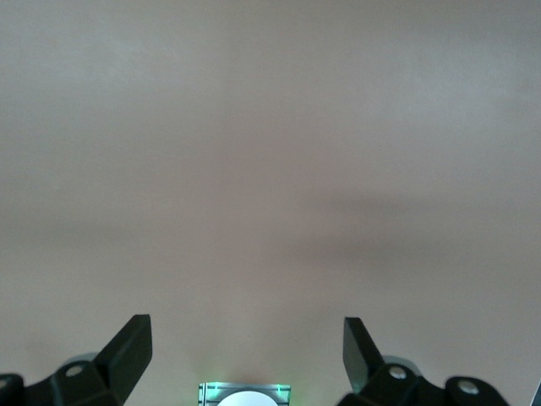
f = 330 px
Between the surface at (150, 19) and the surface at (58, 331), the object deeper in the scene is the surface at (58, 331).
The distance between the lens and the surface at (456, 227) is 62.3cm.
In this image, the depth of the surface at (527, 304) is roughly 68.1cm.
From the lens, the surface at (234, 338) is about 66.1cm away.
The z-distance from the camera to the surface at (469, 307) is 67.4cm.
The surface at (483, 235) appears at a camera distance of 63.1cm.
